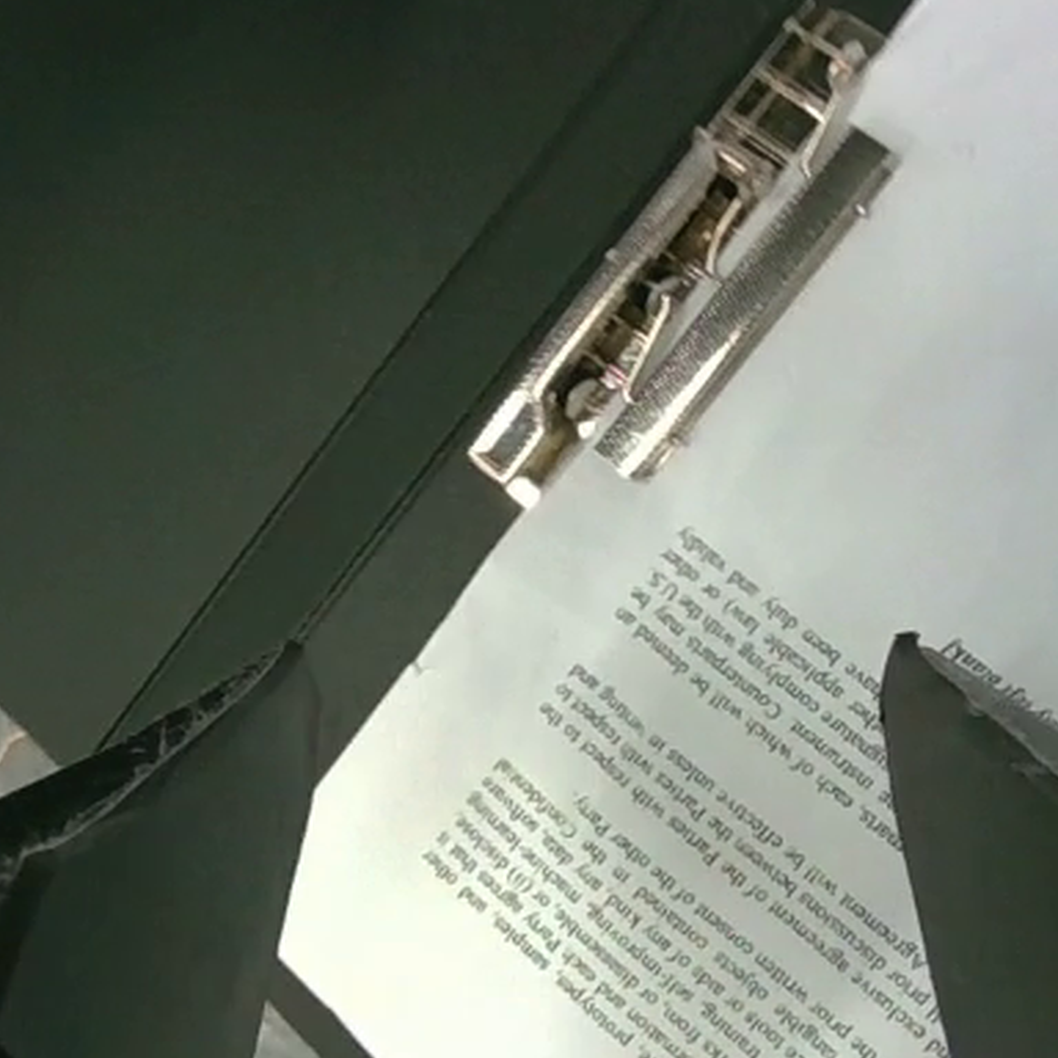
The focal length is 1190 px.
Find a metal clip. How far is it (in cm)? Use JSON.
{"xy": [604, 370], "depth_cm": 20.8}
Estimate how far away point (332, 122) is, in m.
0.23
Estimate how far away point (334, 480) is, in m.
0.22
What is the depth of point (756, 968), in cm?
19.7
